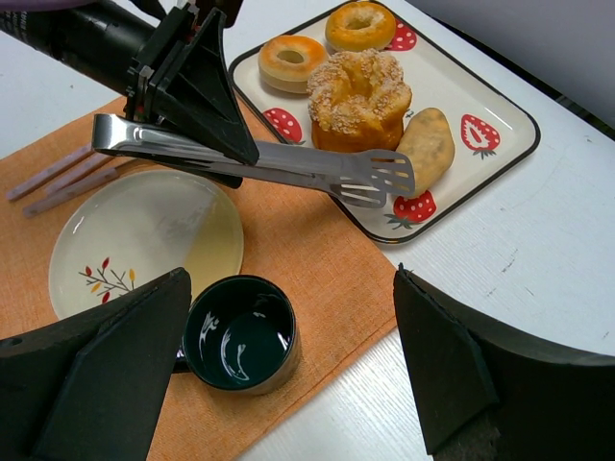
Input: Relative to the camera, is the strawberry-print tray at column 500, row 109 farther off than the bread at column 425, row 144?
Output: yes
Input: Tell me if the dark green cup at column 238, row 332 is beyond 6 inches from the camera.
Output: yes
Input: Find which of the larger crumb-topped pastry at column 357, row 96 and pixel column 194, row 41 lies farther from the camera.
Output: the larger crumb-topped pastry at column 357, row 96
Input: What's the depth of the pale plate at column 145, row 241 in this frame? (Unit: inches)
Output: 16.1 inches
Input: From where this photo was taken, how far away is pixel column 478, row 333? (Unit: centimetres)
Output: 8.4 centimetres
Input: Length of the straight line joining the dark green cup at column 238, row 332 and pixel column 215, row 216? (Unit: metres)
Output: 0.133 metres
